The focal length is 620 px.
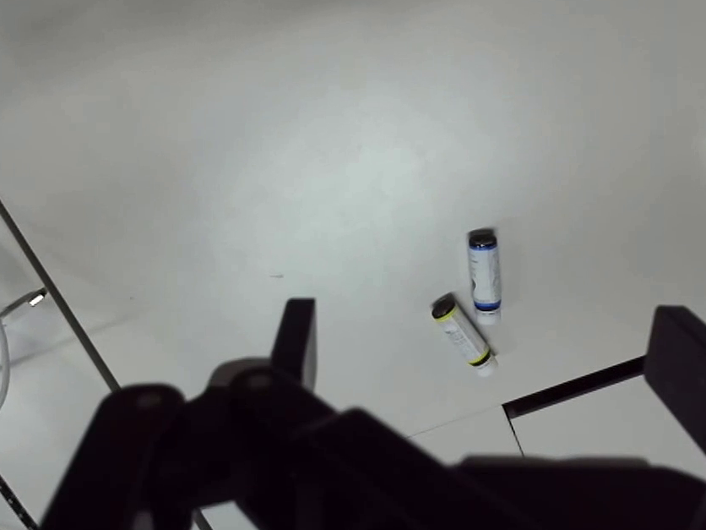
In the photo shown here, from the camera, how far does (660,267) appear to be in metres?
0.548

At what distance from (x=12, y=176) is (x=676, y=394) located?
0.549 m

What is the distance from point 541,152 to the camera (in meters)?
0.512

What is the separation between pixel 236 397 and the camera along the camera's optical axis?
0.365 ft

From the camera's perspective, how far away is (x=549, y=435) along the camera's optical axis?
617 mm

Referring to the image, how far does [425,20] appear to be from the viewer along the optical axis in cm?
47.9

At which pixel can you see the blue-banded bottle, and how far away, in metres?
(485, 276), 0.536 metres

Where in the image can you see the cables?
(5,360)

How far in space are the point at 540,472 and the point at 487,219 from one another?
45.6 centimetres

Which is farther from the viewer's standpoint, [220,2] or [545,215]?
[545,215]

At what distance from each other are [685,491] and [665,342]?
6.8 centimetres

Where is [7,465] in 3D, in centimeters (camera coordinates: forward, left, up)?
(64.9, 35.4, -20.5)

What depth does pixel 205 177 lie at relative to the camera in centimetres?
53.2

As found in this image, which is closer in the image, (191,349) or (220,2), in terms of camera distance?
(220,2)

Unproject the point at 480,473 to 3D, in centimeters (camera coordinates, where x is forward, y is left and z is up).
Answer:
(9.3, -1.9, -3.1)

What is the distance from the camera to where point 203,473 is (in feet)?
0.376

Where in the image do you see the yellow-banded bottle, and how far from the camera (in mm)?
(463, 335), 562 mm

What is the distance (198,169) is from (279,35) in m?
0.131

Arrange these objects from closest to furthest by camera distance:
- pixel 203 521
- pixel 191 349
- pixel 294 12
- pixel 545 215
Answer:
pixel 294 12 < pixel 545 215 < pixel 191 349 < pixel 203 521

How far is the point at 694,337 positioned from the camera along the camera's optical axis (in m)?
0.138
